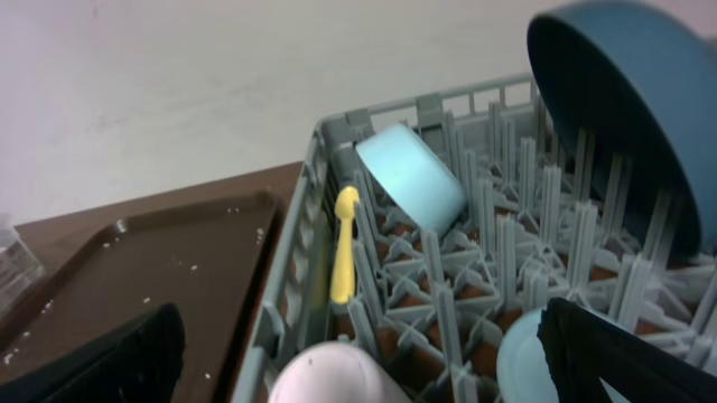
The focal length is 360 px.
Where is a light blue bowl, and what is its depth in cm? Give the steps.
Pixel: (409, 174)
Endpoints: (375, 134), (454, 221)
Span in the image = √((454 − 375)² + (221 − 134)²) = 118 px
Actual span ≈ 10.7 cm
Distance = focal length × actual span ÷ span in the image = 360 × 10.7 ÷ 118 = 32.6 cm
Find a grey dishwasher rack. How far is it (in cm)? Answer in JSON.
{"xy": [294, 274], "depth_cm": 26.8}
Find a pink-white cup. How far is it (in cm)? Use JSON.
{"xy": [335, 378], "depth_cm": 16.7}
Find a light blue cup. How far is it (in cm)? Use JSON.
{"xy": [527, 358], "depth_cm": 15.4}
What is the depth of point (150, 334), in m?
0.081
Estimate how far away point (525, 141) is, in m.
0.332
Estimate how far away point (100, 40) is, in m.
0.523
